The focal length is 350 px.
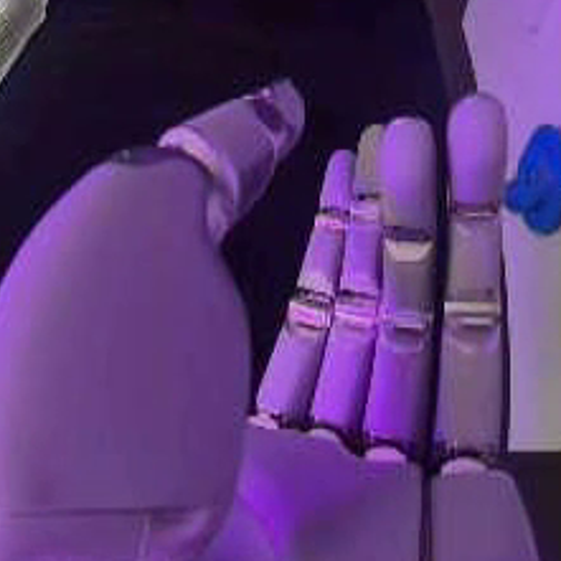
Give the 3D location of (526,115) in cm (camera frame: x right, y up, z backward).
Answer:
(20.1, 9.7, -22.6)

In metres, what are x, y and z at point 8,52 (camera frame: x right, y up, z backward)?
(-1.284, 0.848, -1.152)

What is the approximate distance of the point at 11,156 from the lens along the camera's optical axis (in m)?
0.991

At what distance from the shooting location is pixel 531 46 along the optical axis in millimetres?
204

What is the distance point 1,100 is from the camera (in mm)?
1097

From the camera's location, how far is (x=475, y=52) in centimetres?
32.4

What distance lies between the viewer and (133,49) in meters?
1.065

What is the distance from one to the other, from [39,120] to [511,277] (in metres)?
1.418

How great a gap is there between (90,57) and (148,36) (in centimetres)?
26.1

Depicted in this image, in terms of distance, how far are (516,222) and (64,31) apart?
1.711 m

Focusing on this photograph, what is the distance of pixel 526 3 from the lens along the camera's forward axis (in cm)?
20.0

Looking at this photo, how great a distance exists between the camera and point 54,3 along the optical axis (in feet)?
4.197

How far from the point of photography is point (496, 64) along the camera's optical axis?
0.274 metres

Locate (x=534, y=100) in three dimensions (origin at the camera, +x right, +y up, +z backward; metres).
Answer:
(0.198, 0.101, -0.211)

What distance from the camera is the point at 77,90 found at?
1.046 meters
